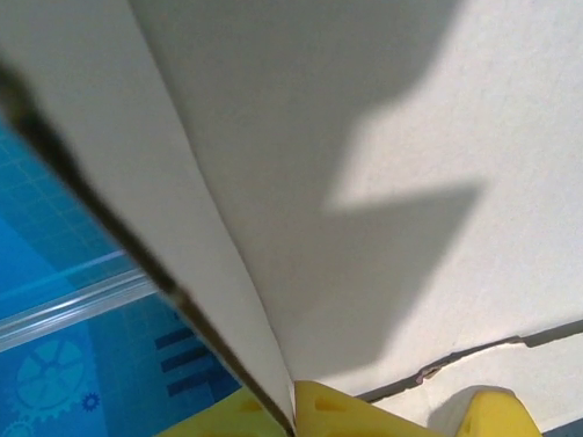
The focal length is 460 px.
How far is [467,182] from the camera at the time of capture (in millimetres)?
91

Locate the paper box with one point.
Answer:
(439, 131)

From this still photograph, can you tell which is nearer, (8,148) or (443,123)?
(443,123)

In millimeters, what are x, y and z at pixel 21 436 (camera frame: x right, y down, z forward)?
(-432, 349, 702)

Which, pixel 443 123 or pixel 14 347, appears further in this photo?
pixel 14 347

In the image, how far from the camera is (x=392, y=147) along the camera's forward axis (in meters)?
0.080

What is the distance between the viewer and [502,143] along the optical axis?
0.285 ft

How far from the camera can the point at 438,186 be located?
89mm

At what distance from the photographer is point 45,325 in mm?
791

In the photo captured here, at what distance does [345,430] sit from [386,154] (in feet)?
0.153

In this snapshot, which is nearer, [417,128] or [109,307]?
[417,128]

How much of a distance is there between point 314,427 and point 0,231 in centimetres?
71.1

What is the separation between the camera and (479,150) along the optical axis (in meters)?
0.086

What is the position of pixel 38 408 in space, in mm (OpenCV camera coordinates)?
(-416, 313, 725)

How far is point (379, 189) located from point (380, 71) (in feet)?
0.074

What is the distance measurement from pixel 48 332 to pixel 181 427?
2.809 feet

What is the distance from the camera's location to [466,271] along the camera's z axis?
0.108 metres

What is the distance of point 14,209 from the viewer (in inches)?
24.56
